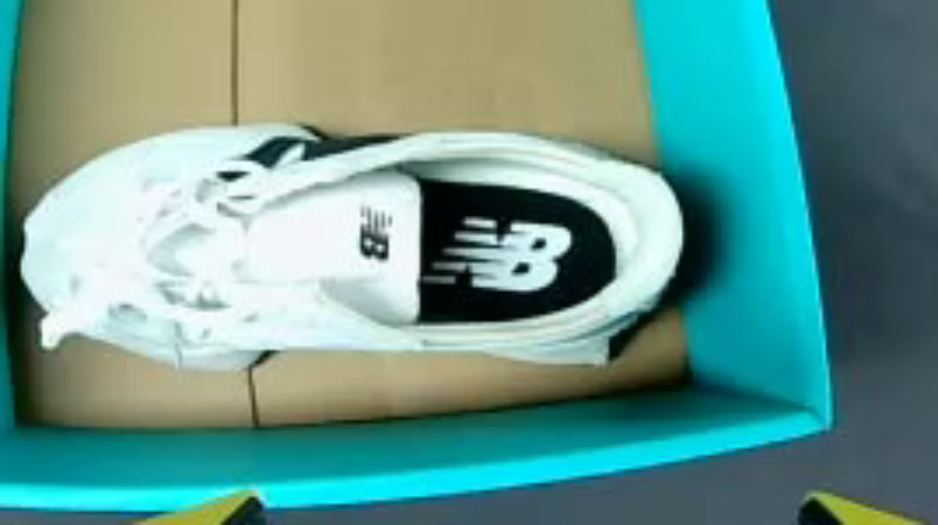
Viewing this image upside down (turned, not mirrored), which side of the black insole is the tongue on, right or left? right
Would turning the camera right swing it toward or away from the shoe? away from
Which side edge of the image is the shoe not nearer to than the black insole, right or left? right
